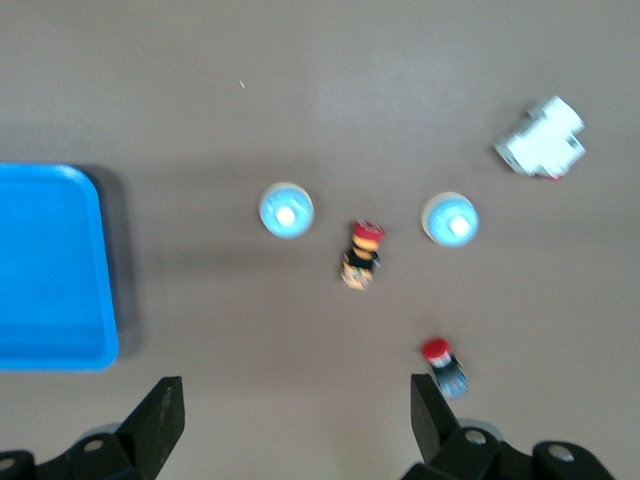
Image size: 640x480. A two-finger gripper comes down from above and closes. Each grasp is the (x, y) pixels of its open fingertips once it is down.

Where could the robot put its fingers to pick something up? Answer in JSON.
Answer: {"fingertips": [[427, 372], [461, 352]]}

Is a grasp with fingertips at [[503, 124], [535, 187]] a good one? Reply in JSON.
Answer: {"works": true}

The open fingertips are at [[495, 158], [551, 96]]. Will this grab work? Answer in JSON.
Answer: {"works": true}

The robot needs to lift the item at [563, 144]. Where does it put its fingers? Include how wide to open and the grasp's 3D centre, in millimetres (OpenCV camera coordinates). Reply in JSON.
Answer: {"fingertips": [[503, 166], [543, 94]], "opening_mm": 90, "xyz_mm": [234, -129, 449]}

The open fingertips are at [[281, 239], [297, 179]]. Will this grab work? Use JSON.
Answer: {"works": true}

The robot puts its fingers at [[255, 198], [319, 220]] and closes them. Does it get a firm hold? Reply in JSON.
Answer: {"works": true}

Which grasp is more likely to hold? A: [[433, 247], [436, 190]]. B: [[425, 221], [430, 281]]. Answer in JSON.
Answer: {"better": "A", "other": "finger_hits_object"}

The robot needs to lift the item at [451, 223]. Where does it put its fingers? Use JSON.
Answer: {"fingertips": [[428, 245], [468, 190]]}

